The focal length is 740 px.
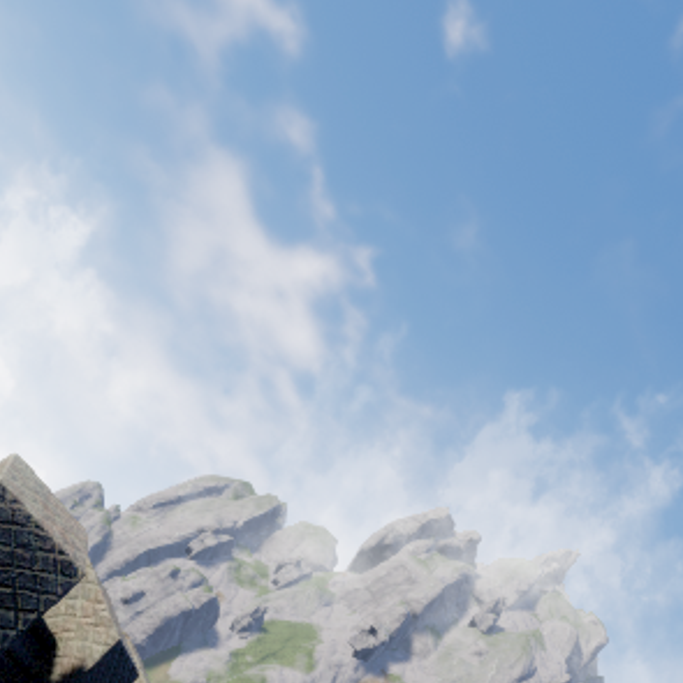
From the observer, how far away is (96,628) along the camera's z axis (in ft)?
30.1

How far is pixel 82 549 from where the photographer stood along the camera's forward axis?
27.1 ft

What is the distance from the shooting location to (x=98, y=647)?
29.6ft

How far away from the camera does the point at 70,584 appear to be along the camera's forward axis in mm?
7657

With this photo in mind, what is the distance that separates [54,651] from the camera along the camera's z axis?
29.4 ft

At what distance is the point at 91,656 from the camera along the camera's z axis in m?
8.94
